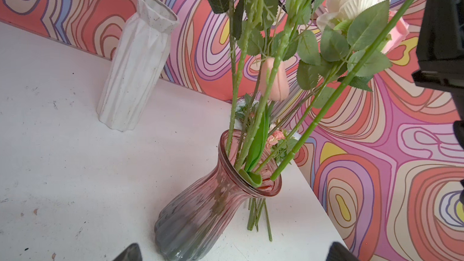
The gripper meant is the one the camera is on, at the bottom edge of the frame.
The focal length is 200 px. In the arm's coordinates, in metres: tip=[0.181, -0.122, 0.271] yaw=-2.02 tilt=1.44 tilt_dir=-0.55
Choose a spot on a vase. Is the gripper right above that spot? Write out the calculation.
Vase: pixel (193, 219)
Going straight down, the gripper lands: below the picture
Gap right in the picture ≈ 0.048 m
Gap up in the picture ≈ 0.121 m
Picture right, in the arm's axes = (cos(yaw), sin(yaw)) = (cos(-2.02), sin(-2.02)) = (-0.434, -0.901)
Picture up, in the arm's axes = (-sin(yaw), cos(yaw)) = (0.901, -0.434)
Move = gap right * picture right + gap up * picture up = 0.048 * (-0.434, -0.901) + 0.121 * (0.901, -0.434) = (0.088, -0.096) m
New position = tip + move = (0.181, -0.122) + (0.088, -0.096) = (0.269, -0.218) m
Length of the move = sqrt(0.088^2 + (-0.096)^2) = 0.130 m
Lined up (within 0.02 m)? 0.130 >= 0.02, so no
